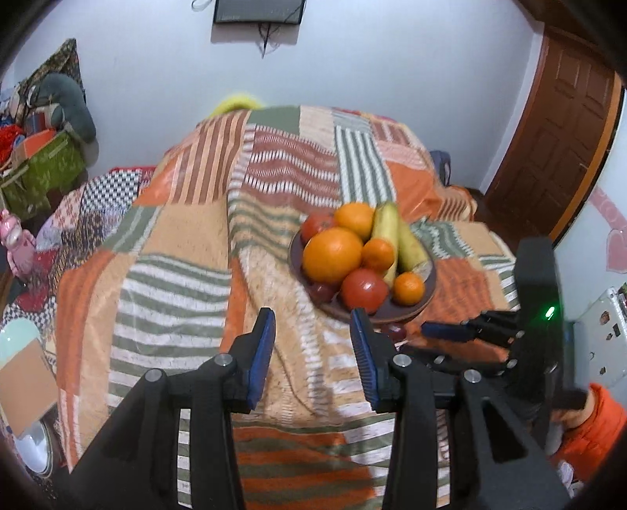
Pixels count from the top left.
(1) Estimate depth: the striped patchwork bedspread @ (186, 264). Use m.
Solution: 0.252m
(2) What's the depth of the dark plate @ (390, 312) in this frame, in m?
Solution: 0.241m
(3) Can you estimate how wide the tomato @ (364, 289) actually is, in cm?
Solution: 4.4cm
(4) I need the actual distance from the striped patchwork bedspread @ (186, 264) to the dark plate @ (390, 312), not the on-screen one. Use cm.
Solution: 23.5cm
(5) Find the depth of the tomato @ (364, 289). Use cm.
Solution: 22.3cm
